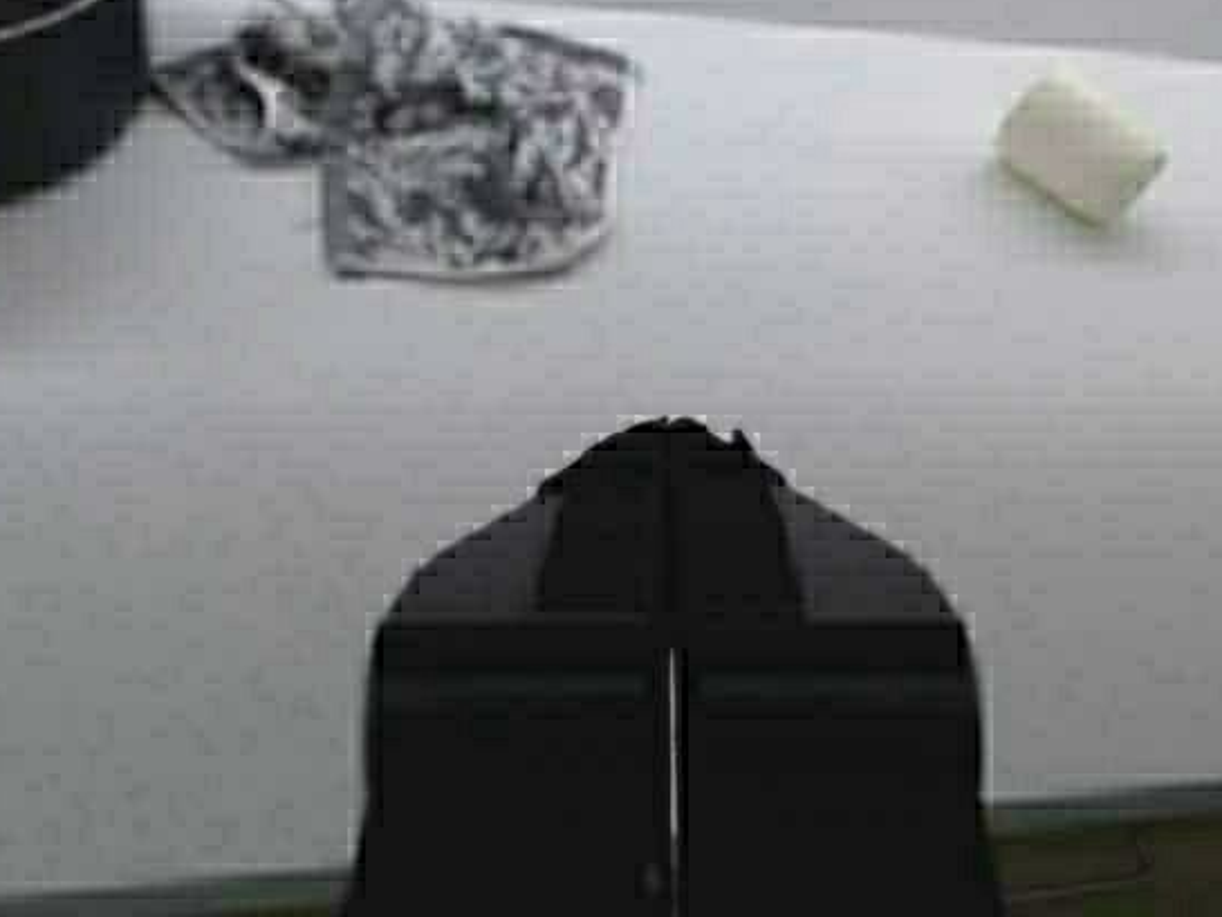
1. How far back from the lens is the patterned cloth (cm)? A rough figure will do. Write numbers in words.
Seventy-four centimetres
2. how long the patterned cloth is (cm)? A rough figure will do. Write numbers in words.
Twenty-four centimetres
